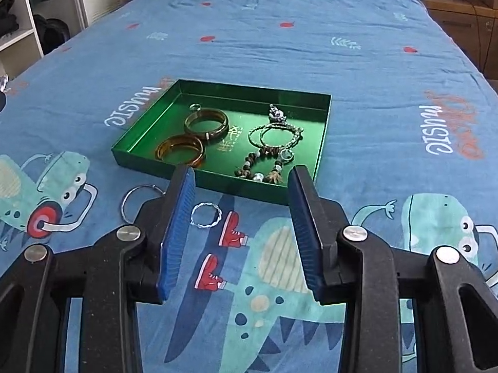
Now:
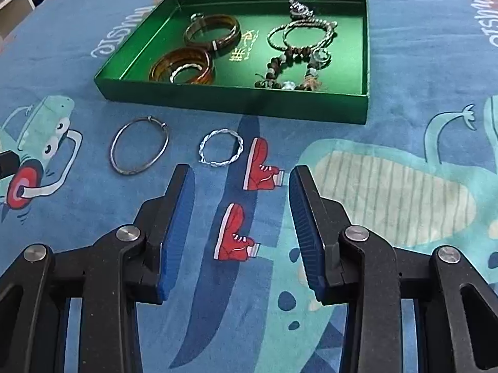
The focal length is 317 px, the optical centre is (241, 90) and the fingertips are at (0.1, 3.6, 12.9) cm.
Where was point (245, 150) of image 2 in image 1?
[222, 219]
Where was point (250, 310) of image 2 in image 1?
[216, 324]
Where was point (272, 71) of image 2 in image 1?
[248, 164]
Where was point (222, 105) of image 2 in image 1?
[209, 185]
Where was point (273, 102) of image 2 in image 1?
[246, 187]
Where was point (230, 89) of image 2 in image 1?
[216, 175]
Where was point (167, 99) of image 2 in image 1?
[168, 174]
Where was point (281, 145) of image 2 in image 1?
[247, 218]
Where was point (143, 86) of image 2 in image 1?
[150, 162]
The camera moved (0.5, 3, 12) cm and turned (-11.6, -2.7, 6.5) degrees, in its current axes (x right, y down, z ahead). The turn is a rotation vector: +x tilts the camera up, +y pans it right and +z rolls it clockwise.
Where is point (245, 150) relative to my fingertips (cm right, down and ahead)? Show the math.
Match in image 1: (222, 219)
Lens distortion: small
Corrected for the turn = (222, 219) rotated by (11.6, 2.7, -6.5) degrees = (248, 149)
Shift in x = 248 − 245 = 3 px, too small to triangulate
Depth by eye ≈ 27.2 cm
Right of the camera = (x − centre x) × depth ÷ focal length = (245 − 241) × 27.2 ÷ 317 = 0.3 cm
Down from the camera = (y − centre y) × depth ÷ focal length = (150 − 90) × 27.2 ÷ 317 = 5.1 cm
Offset = (right, down, depth) − fingertips = (0.3, 5.1, 27.2) − (0.1, 3.6, 12.9) = (0.2, 1.5, 14.3) cm
Would closing now pinch that exact spot? no
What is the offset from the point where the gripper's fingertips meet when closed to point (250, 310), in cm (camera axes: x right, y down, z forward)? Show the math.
Match in image 1: (216, 324)
Lens distortion: too large to triangulate
Depth by eye ≈ 17.7 cm
Right of the camera ≈ 0.6 cm
Down from the camera ≈ 14.9 cm
Offset = (right, down, depth) − fingertips = (0.6, 14.9, 17.7) − (0.1, 3.6, 12.9) = (0.5, 11.3, 4.8) cm
Would closing now pinch that exact spot? no
